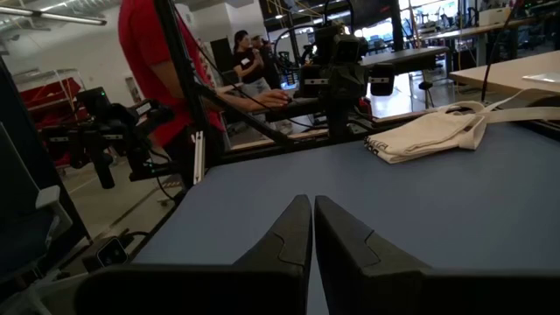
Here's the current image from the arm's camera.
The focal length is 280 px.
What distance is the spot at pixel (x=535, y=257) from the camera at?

28.4 cm

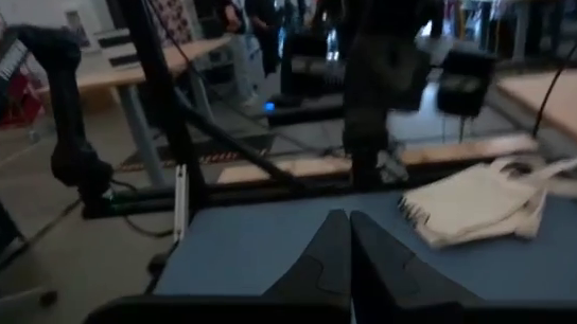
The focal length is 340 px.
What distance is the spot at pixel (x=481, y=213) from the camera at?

54.9 cm

